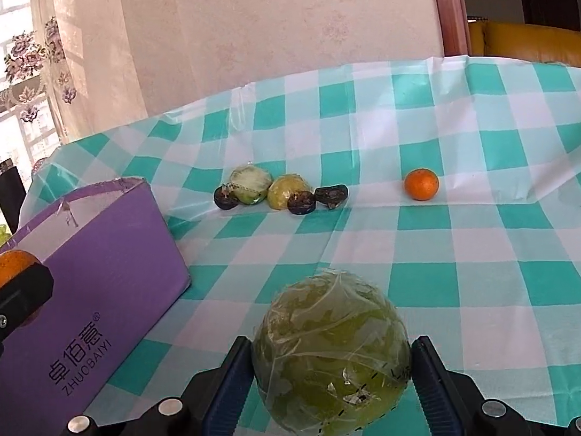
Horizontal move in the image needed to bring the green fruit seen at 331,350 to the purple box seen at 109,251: left.
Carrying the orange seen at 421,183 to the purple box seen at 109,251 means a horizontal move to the left in the frame.
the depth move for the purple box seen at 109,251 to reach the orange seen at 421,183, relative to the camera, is farther
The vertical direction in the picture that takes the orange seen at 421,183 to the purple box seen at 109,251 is down.
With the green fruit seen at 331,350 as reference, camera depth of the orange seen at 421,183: farther.
